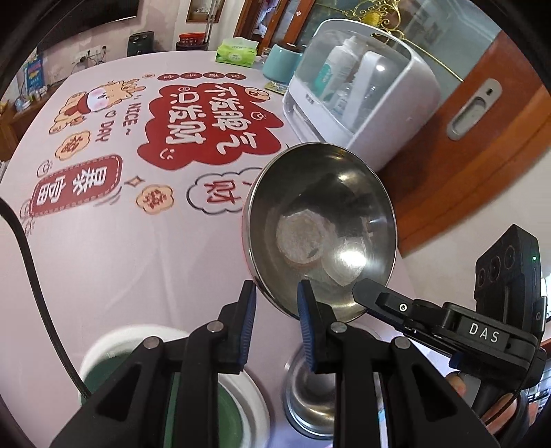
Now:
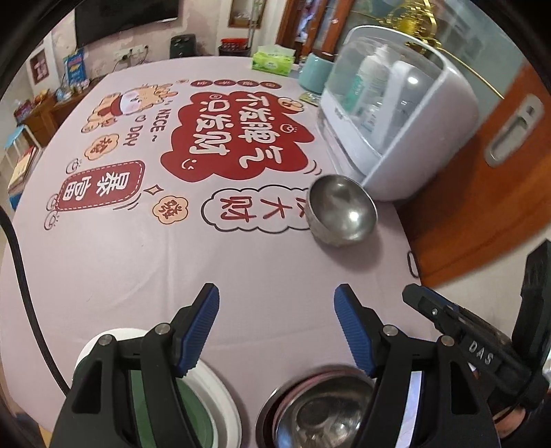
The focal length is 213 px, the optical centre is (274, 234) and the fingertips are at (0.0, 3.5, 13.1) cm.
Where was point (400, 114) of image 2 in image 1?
[369, 98]
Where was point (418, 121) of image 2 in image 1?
[387, 103]
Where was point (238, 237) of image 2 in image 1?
[227, 218]
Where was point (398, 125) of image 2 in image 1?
[368, 108]
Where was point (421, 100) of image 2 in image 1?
[390, 85]
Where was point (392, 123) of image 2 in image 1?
[363, 106]
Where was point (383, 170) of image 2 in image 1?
[355, 147]
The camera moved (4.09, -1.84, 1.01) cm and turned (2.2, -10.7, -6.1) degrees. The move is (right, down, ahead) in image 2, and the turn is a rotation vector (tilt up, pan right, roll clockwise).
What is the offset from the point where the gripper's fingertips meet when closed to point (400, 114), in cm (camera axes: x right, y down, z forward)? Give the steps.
Match in image 1: (369, 98)
Lens distortion: noticeable, but triangulation still works here
Corrected for the turn = (369, 98) rotated by (-2.2, 10.7, 6.1) degrees = (434, 108)
Parallax in x = 434 - 400 = 34 px
Pixels from centre = 434 - 274 = 160 px
Depth = (focal length * move right - pixels from centre * move ahead) / parallax = (213 * 4.09 - 160 * 1.01) / 34 = (871.17 - 161.6) / 34 = 709.57 / 34 = 20.9 cm
Right of the camera ~ 16.5 cm
Down from the camera ~ -15.7 cm
From the fingertips = (right, down, depth) - fingertips = (16.5, -15.7, 20.9) - (0.0, 3.5, 13.1) = (16.5, -19.2, 7.8) cm
Between the fingers? no
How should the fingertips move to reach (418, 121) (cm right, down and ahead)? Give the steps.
Match in image 1: (387, 103)
Lens distortion: noticeable, but triangulation still works here
Corrected for the turn = (387, 103) rotated by (-2.2, 10.7, 6.1) degrees = (456, 114)
Parallax in x = 456 - 418 = 38 px
Pixels from centre = 456 - 274 = 182 px
Depth = (focal length * move right - pixels from centre * move ahead) / parallax = (213 * 4.09 - 182 * 1.01) / 38 = (871.17 - 183.82) / 38 = 687.35 / 38 = 18.1 cm
Right of the camera ~ 17.1 cm
Down from the camera ~ -13.4 cm
From the fingertips = (right, down, depth) - fingertips = (17.1, -13.4, 18.1) - (0.0, 3.5, 13.1) = (17.1, -16.9, 5.0) cm
Between the fingers? no
